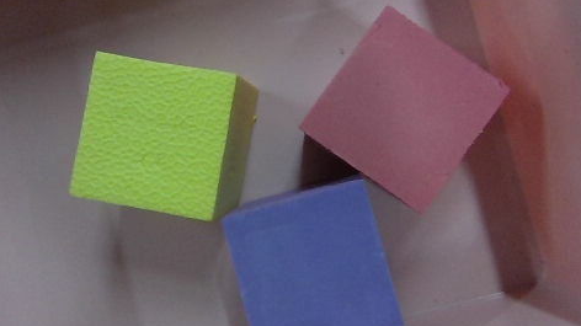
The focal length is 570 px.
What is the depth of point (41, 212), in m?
0.304
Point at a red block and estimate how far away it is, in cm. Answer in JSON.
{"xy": [408, 102], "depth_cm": 23.6}
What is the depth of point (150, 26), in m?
0.305
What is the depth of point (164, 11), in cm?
30.5
